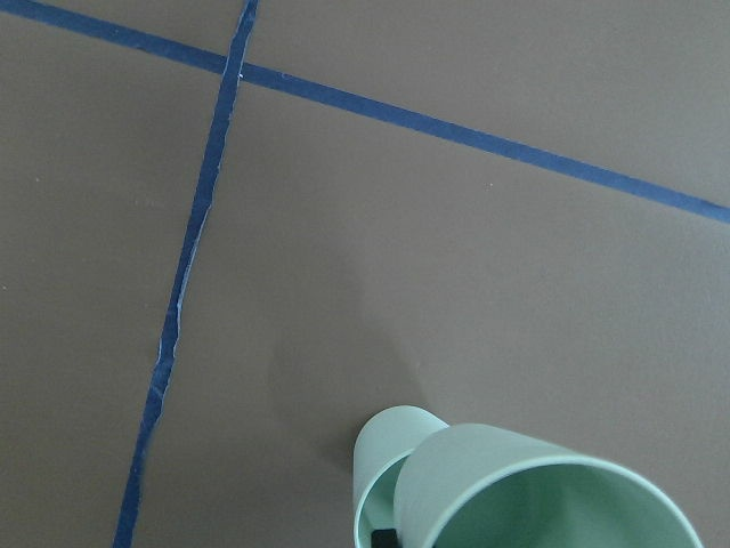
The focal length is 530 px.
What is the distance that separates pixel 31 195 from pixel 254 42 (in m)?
0.141

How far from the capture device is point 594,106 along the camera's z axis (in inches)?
12.32

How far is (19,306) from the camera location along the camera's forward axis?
276mm

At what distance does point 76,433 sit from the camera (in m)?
0.283

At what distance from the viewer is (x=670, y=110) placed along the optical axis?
0.320 meters

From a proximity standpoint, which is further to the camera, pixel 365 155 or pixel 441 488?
pixel 365 155

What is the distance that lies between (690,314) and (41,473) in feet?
1.277

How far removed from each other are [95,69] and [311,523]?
10.78 inches

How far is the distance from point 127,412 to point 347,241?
151mm

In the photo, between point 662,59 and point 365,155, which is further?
point 662,59

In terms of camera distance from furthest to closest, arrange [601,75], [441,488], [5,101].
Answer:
[601,75] → [5,101] → [441,488]

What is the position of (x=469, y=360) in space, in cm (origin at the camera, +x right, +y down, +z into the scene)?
(6.1, 4.9, 31.3)

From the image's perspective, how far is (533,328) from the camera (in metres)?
0.318

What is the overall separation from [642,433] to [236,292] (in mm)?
265

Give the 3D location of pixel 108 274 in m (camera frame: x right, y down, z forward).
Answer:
(-0.136, -0.001, 0.281)

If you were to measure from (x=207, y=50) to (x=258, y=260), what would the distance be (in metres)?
0.114

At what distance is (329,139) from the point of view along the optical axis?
292 millimetres

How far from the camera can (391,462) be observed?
22.3 centimetres

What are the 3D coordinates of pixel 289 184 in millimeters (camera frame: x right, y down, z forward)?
(-42, -51, 291)

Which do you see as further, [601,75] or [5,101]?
[601,75]

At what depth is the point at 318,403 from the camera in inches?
11.88

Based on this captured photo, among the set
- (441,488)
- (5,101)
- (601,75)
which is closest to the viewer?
(441,488)

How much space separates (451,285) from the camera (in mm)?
308
